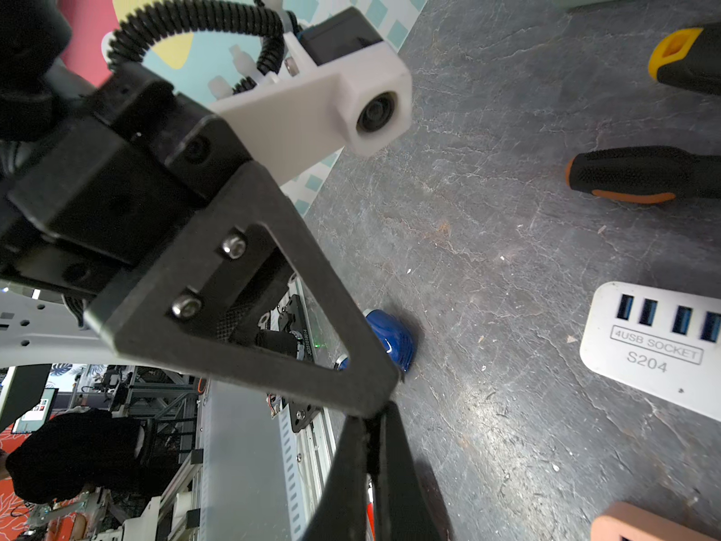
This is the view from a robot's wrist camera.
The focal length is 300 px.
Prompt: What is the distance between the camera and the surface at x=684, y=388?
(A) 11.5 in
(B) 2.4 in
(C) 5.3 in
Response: C

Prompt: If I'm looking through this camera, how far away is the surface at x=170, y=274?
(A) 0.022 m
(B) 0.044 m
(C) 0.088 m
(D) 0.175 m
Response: C

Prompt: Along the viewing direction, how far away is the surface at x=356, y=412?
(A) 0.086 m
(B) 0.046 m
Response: A

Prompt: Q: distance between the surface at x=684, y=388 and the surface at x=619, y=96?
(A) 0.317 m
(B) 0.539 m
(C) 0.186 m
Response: C

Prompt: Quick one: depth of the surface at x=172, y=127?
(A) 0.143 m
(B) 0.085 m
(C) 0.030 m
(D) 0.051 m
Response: B

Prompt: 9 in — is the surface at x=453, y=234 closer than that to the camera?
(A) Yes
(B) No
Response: B

